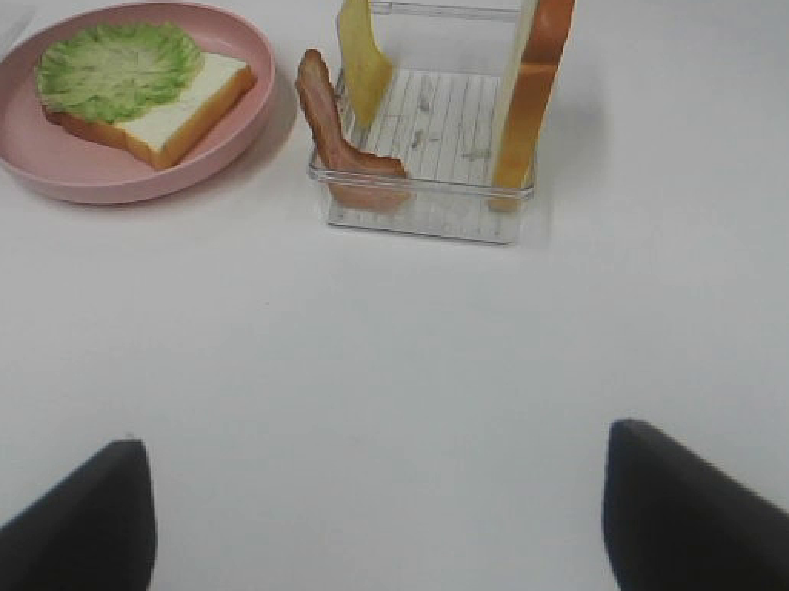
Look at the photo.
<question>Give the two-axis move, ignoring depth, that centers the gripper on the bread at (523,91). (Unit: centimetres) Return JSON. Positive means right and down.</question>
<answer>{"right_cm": 9.1, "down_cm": -2.0}</answer>
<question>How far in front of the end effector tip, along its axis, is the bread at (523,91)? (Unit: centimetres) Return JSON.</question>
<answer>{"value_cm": 32.4}</answer>
